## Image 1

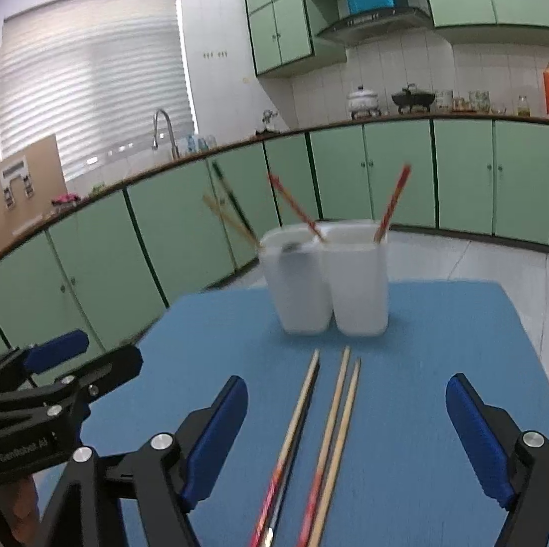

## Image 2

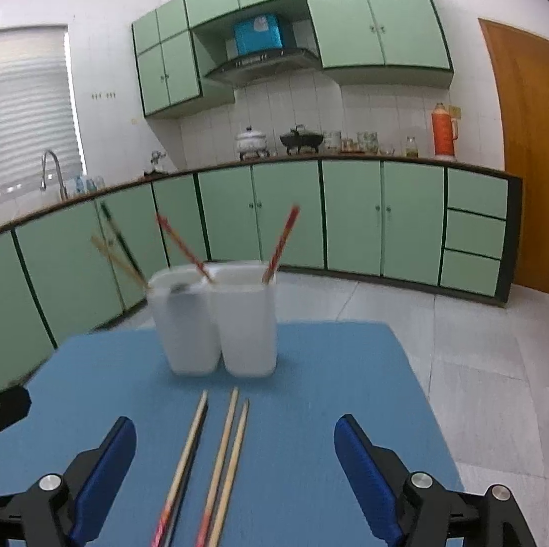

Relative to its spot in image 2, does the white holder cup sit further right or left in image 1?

right

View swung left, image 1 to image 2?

no

